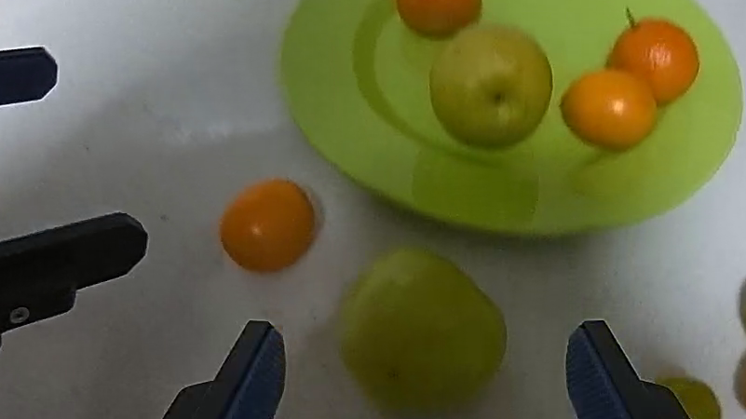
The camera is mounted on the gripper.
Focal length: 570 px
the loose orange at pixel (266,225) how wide I'd put it at 3.7 cm.
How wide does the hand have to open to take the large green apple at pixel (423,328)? That'd be about 4.9 cm.
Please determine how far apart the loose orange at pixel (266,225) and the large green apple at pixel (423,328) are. It comes to 7.4 cm.
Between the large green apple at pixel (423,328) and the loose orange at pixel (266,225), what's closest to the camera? The closer one is the large green apple.
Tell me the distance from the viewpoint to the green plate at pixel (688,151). Approximately 22.1 cm.
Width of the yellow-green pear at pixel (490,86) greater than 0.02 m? Yes.
